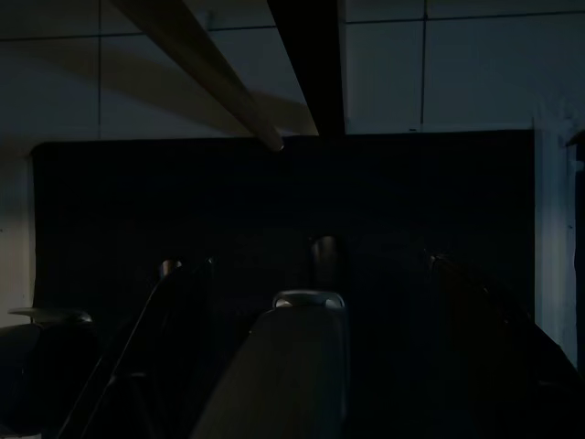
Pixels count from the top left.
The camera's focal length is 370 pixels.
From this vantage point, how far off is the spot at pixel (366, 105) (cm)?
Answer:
61.8
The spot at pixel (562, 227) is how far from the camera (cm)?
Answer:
56.9
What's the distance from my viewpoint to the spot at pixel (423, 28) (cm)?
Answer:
61.2
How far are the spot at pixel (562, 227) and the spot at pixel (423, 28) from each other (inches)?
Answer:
15.3
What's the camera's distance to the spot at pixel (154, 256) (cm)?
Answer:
66.5
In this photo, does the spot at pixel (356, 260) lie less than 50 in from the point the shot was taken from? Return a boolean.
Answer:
True
